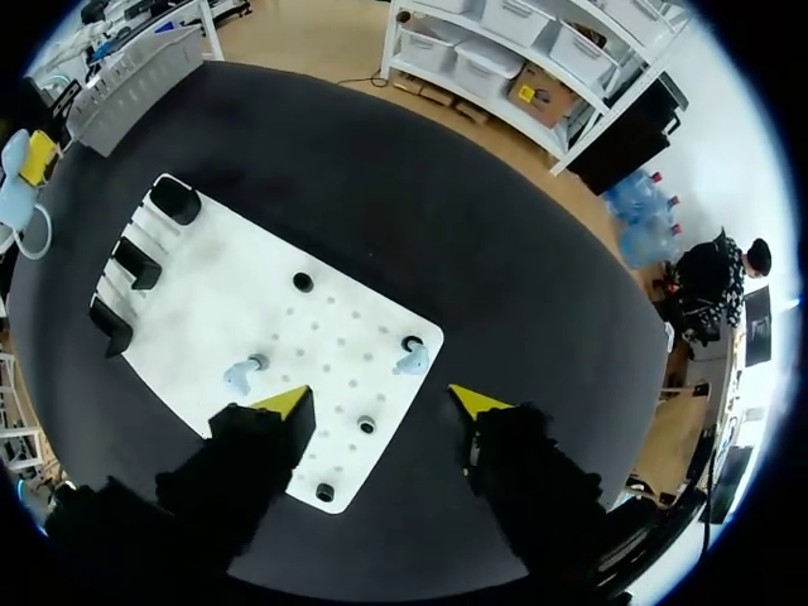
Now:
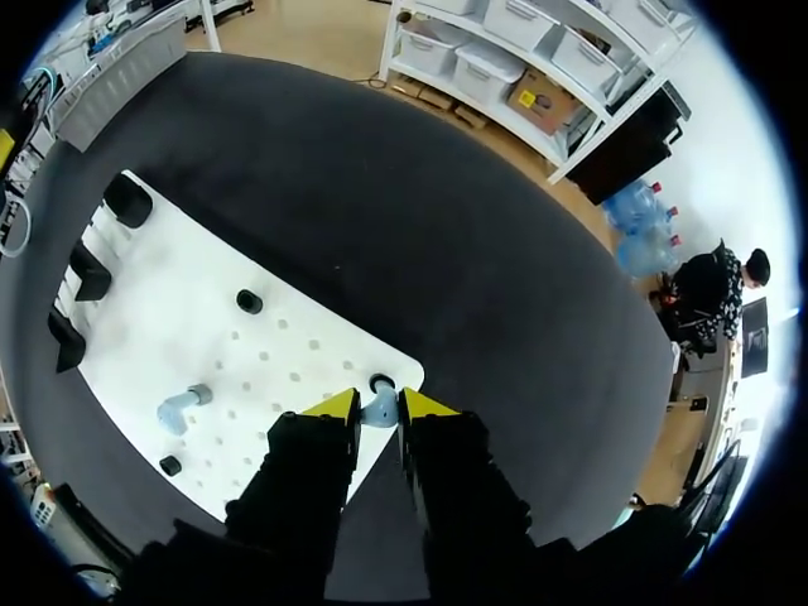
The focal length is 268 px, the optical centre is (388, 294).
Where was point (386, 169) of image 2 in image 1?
[406, 174]
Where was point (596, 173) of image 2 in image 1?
[596, 164]
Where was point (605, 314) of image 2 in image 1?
[595, 293]
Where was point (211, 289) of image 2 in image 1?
[266, 274]
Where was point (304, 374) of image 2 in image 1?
[349, 339]
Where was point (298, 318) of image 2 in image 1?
[343, 295]
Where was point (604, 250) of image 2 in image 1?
[593, 237]
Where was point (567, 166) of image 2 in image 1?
[567, 158]
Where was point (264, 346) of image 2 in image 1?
[315, 318]
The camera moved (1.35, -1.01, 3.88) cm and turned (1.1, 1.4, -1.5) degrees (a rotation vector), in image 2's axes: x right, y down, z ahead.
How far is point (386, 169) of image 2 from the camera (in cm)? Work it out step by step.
In image 1: (406, 174)
Lens distortion: too large to triangulate
Estimated depth ≈ 17.0 cm
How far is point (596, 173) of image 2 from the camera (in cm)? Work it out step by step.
In image 1: (596, 164)
Lens distortion: too large to triangulate
Estimated depth ≈ 109.4 cm
